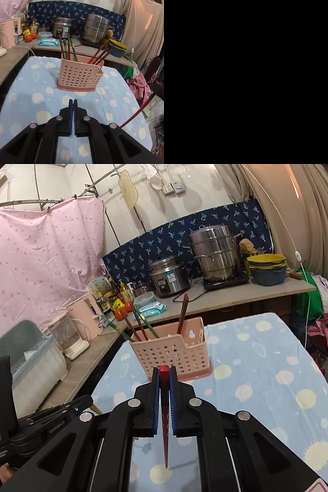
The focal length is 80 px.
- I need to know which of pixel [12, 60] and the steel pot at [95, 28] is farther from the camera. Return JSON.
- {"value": "steel pot at [95, 28]"}
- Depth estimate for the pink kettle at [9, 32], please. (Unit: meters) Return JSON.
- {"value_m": 0.373}
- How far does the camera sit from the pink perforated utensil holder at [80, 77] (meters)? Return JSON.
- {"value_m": 0.333}
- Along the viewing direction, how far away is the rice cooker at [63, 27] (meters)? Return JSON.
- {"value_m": 0.753}
